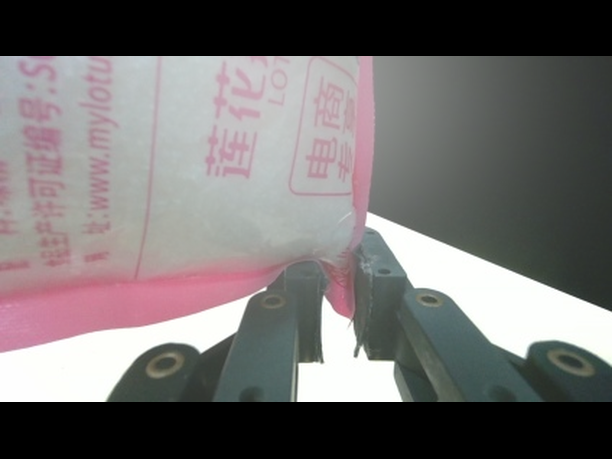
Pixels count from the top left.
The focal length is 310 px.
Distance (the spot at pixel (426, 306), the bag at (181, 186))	2.3 inches
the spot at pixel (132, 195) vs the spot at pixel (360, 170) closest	The spot at pixel (132, 195)
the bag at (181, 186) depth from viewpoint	2.4 inches
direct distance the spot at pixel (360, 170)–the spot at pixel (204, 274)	1.9 inches
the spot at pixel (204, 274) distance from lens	3.1 inches
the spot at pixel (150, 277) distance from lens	2.8 inches
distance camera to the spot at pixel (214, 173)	2.5 inches
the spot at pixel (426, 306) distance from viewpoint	2.7 inches
